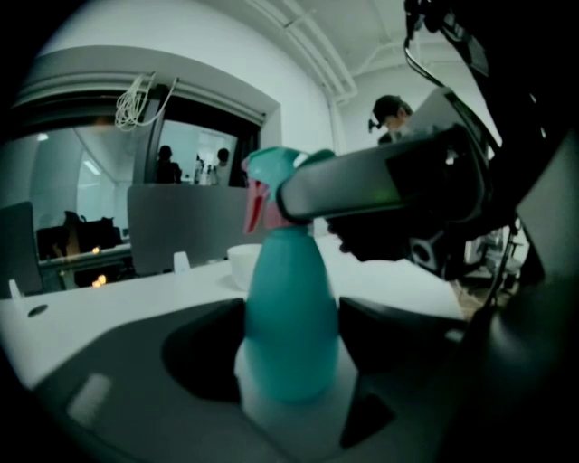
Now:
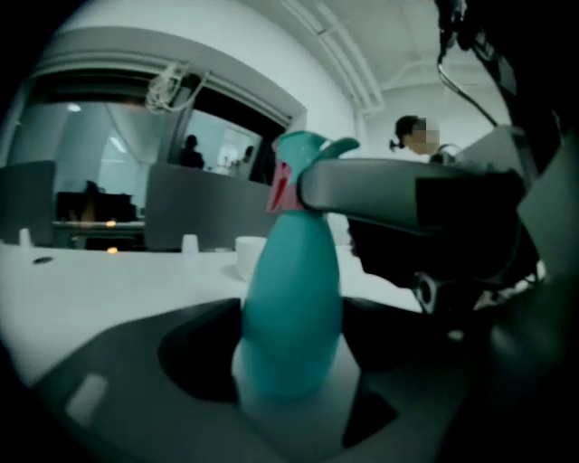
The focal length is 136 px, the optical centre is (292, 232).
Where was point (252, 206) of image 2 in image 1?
[237, 212]
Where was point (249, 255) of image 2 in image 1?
[243, 263]
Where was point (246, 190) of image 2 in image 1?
[228, 197]
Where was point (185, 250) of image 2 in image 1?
[177, 268]
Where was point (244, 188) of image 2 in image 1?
[226, 195]
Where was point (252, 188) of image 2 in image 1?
[234, 194]
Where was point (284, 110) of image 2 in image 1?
[257, 108]
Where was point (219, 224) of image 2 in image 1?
[207, 236]
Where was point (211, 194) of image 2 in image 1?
[194, 207]
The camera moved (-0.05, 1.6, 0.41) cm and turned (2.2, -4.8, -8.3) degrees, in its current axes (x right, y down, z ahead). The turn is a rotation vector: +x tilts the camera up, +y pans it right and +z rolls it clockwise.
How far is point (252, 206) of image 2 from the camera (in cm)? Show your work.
Match in image 1: (237, 212)
Lens distortion: small
Without the rotation = (237, 212) rotated by (-2.2, 4.8, 8.3) degrees = (253, 211)
Parallax in y = 211 - 206 = 5 px, too small to triangulate
Depth by eye: about 46.5 cm
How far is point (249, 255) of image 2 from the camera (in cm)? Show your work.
Match in image 1: (243, 263)
Lens distortion: small
Without the rotation = (243, 263) rotated by (-2.2, 4.8, 8.3) degrees = (251, 261)
Parallax in y = 261 - 255 = 6 px, too small to triangulate
Depth by eye: about 23.0 cm
